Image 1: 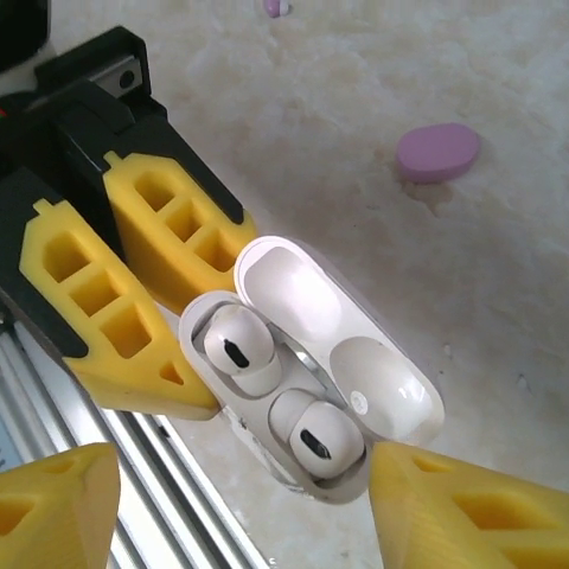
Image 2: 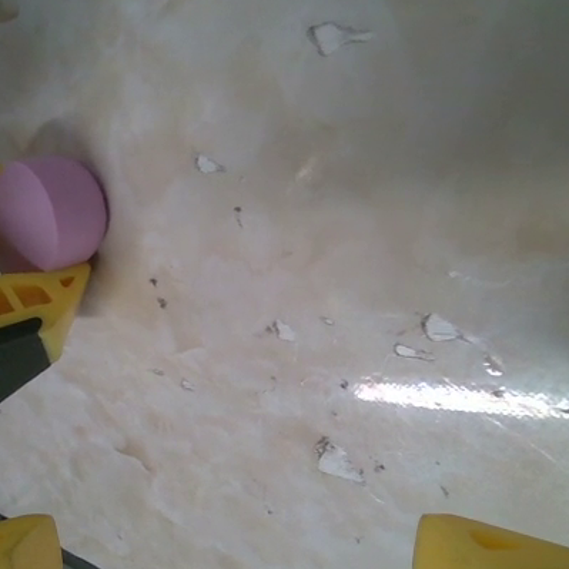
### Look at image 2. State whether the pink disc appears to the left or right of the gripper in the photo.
left

